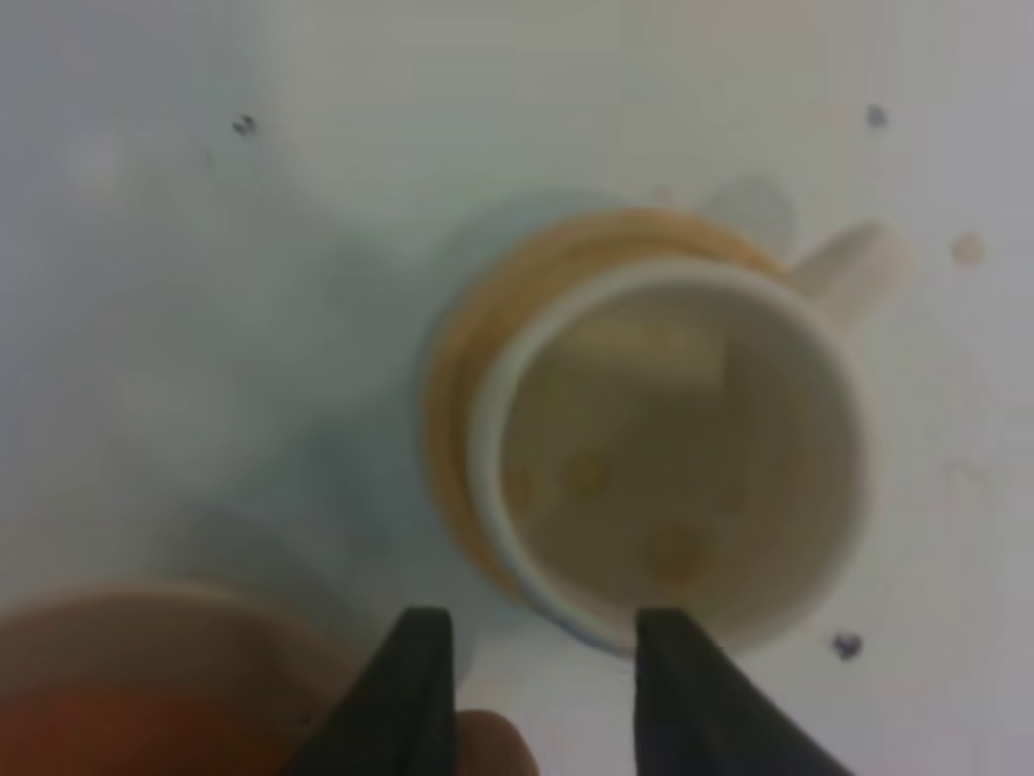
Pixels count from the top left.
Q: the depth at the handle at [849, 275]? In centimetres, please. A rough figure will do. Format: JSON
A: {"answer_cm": 17}
